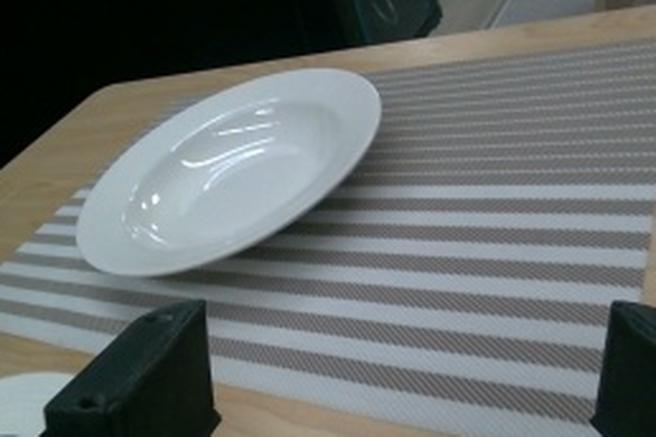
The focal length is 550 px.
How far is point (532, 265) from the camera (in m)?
0.256
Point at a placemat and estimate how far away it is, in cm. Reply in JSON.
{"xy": [410, 313], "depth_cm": 26.0}
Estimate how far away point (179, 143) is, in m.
0.411
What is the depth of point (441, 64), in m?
0.426
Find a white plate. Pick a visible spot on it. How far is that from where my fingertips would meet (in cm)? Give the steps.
Where the fingertips would meet: at (403, 331), depth ≈ 11.2 cm
White plate: at (247, 158), depth ≈ 40.5 cm
Forward = object depth − fingertip depth = 40.5 − 11.2 = 29.3 cm
Right of the fingertips ≈ -9.1 cm
Down from the fingertips ≈ -11.0 cm
Straight-line distance = √(forward² + right² + down²) = √(29.3² + (-9.1)² + (-11.0)²) = 32.6 cm
